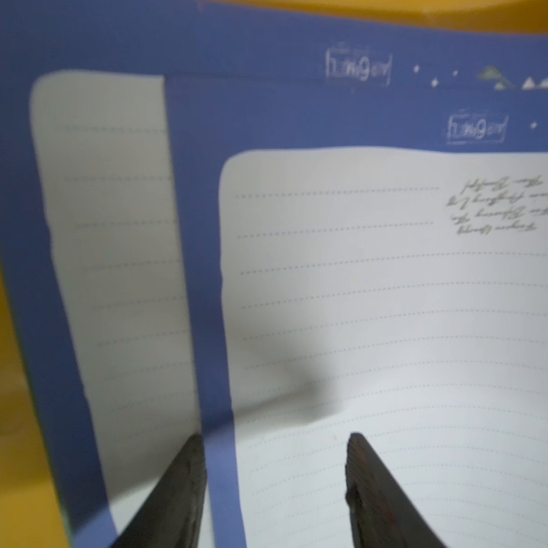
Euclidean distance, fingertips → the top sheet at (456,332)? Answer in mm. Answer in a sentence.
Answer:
Distance is 68 mm.
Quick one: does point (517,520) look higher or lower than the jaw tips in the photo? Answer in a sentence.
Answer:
Point (517,520) is lower in the photo.
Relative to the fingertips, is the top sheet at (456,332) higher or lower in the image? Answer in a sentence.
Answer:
In the image, the top sheet at (456,332) appears higher than the fingertips.
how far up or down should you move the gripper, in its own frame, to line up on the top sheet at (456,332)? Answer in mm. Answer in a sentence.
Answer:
Move the gripper 25 mm up.
